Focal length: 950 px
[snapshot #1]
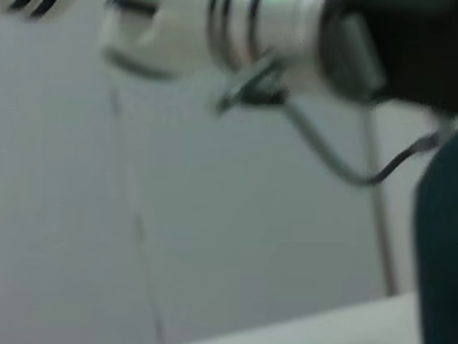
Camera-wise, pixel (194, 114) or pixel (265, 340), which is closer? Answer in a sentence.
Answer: In this photo, of pixel (194, 114) and pixel (265, 340), the one closer to the camera is pixel (265, 340).
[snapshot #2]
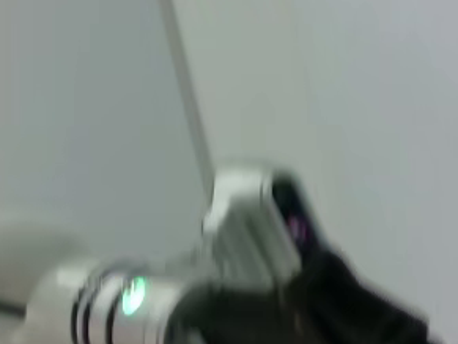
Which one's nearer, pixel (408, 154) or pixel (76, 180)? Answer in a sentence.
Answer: Of pixel (408, 154) and pixel (76, 180), the lower depth value goes to pixel (408, 154).
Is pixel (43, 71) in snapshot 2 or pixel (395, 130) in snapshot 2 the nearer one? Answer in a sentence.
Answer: In the comparison between pixel (43, 71) in snapshot 2 and pixel (395, 130) in snapshot 2, the closer to the camera is pixel (395, 130) in snapshot 2.
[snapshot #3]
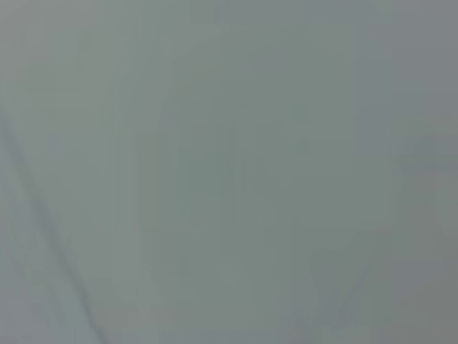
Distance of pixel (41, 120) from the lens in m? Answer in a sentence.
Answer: Measured from the camera, pixel (41, 120) is 0.62 m away.
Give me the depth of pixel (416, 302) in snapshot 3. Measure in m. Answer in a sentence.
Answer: The distance between the lens and pixel (416, 302) in snapshot 3 is 0.45 m.
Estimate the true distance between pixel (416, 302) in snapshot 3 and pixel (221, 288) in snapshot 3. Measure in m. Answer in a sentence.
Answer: The estimated distance from pixel (221, 288) in snapshot 3 to pixel (416, 302) in snapshot 3 is 0.13 m.
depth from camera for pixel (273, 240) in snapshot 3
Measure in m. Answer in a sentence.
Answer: Seen from the camera, pixel (273, 240) in snapshot 3 lies at a depth of 0.51 m.
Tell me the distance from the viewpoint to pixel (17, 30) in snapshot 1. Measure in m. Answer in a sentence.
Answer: The range from the camera to pixel (17, 30) in snapshot 1 is 1.34 m.
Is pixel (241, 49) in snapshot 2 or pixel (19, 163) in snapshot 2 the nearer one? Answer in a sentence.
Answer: In the comparison between pixel (241, 49) in snapshot 2 and pixel (19, 163) in snapshot 2, the closer to the camera is pixel (241, 49) in snapshot 2.
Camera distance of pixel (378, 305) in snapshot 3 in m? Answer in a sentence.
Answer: The camera sees pixel (378, 305) in snapshot 3 at a depth of 0.47 m.
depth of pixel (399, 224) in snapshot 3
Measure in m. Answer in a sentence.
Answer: The photo places pixel (399, 224) in snapshot 3 at a depth of 0.45 m.
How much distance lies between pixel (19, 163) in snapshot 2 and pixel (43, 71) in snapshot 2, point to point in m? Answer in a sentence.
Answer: The Euclidean distance from pixel (19, 163) in snapshot 2 to pixel (43, 71) in snapshot 2 measures 0.14 m.
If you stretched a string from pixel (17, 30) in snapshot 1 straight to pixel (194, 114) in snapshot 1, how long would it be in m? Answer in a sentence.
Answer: As the crow flies, pixel (17, 30) in snapshot 1 to pixel (194, 114) in snapshot 1 is 0.27 m.
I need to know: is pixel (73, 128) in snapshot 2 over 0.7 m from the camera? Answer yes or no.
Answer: Yes
